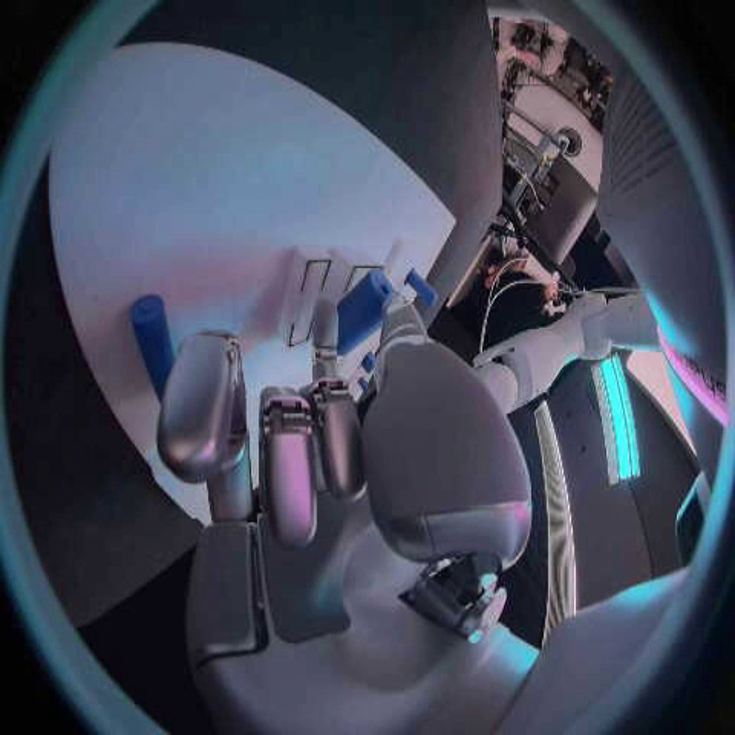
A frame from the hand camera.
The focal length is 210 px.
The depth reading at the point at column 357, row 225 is 13cm.
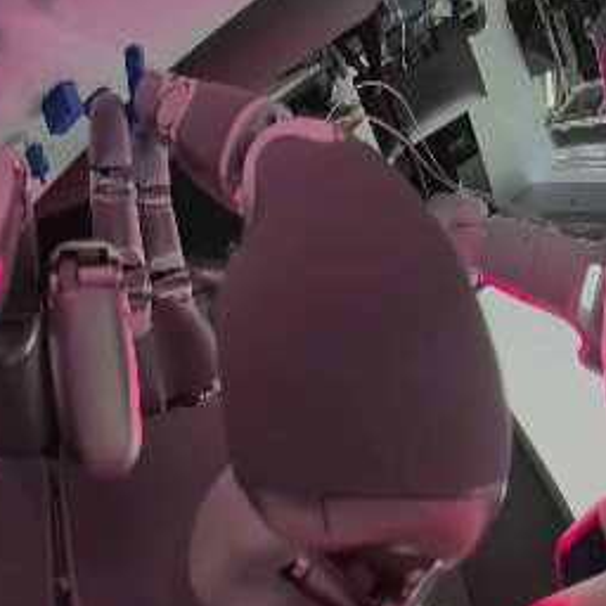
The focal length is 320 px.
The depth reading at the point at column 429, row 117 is 140cm.
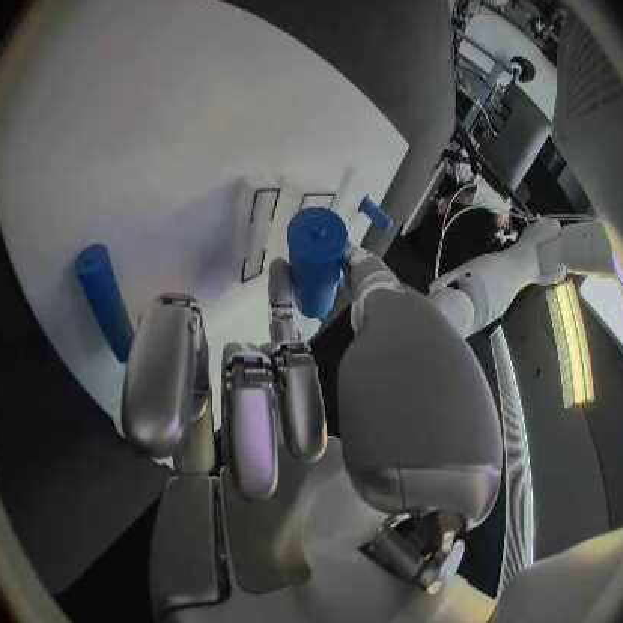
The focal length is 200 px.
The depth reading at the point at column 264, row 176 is 11cm.
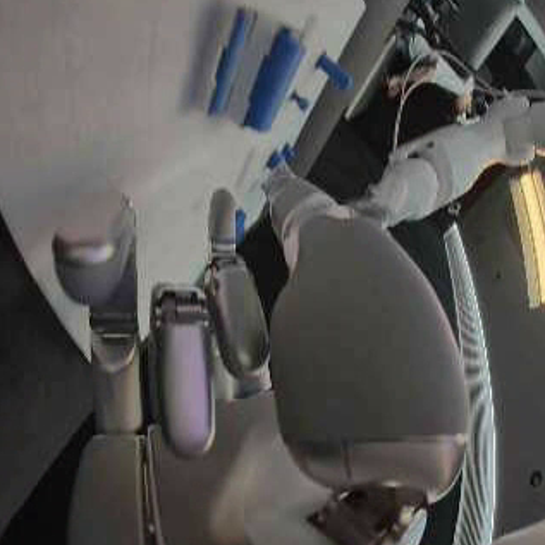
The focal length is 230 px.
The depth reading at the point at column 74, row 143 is 7cm.
